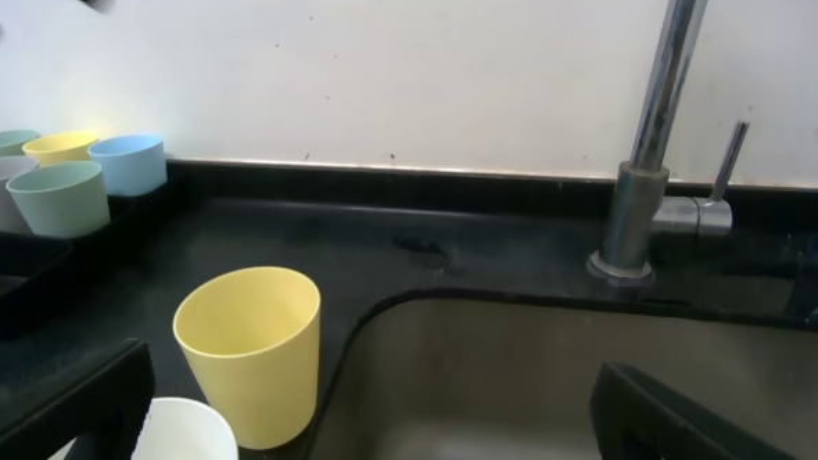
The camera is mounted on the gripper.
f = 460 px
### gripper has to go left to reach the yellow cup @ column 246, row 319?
Yep

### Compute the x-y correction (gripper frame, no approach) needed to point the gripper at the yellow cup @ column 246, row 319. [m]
Left by 0.081 meters, down by 0.113 meters

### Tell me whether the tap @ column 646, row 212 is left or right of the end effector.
Right

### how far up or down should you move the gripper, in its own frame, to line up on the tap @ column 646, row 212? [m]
Down by 0.096 meters

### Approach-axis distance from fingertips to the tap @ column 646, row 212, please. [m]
0.259 meters

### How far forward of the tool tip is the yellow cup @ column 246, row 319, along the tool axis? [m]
0.145 meters

